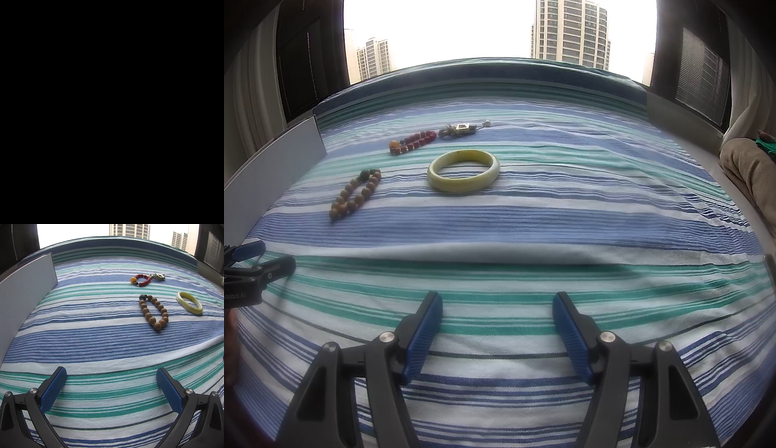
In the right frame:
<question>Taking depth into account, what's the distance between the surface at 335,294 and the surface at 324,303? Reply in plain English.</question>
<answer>Between the surface at 335,294 and the surface at 324,303, the distance is 13 millimetres.</answer>
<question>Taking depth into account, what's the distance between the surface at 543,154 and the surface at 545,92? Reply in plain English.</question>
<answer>Between the surface at 543,154 and the surface at 545,92, the distance is 416 millimetres.</answer>
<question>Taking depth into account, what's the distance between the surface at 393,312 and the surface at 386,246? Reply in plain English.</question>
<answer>Between the surface at 393,312 and the surface at 386,246, the distance is 56 millimetres.</answer>
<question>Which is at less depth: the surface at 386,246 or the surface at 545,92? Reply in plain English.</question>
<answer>Weighing the surface at 386,246 against the surface at 545,92 for camera distance, the nearer is the surface at 386,246.</answer>
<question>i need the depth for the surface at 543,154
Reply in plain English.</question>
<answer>The distance from the camera to the surface at 543,154 comes out to 255 millimetres.</answer>
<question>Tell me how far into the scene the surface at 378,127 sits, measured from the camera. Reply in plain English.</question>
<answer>The camera is separated from the surface at 378,127 by 395 millimetres.</answer>
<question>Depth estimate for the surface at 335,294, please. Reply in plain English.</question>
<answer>The camera is separated from the surface at 335,294 by 121 millimetres.</answer>
